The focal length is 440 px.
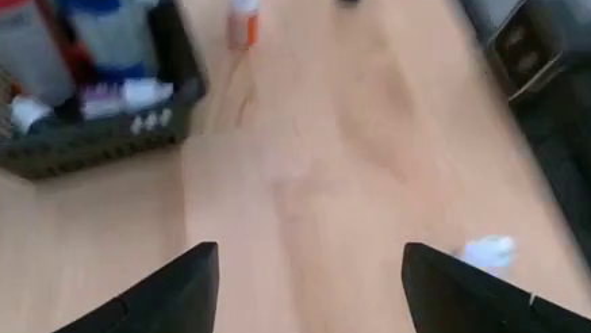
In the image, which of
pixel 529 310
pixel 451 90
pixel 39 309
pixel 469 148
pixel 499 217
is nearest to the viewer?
pixel 529 310

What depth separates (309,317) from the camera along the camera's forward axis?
20.5 cm

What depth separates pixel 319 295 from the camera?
211 millimetres

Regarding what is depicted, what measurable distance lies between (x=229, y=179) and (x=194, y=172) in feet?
0.064

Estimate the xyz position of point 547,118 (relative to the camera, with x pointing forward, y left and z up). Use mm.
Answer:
(252, -140, 26)

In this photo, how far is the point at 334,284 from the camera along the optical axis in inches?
8.43

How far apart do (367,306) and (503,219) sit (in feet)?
0.307

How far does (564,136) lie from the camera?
0.247 metres

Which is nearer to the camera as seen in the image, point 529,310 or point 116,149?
point 529,310

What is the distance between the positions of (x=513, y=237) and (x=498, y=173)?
0.127 feet

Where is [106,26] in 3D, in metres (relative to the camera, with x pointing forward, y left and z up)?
(0.202, 0.088, 0.065)

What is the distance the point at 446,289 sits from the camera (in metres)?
0.085

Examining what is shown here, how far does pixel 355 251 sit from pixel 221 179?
8.1cm

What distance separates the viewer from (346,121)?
0.870ft

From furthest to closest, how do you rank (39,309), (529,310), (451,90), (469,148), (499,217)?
(451,90) > (469,148) > (499,217) > (39,309) > (529,310)

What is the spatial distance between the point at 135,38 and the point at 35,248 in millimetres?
115

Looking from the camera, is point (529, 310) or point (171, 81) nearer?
point (529, 310)

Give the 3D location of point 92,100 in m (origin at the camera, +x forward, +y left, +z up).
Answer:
(0.225, 0.106, 0.034)

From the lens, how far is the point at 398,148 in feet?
0.850

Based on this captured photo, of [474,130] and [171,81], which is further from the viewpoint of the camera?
[474,130]

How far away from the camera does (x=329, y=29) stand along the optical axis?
303mm

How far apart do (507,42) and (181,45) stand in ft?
0.606

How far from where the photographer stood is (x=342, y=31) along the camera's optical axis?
0.302 m
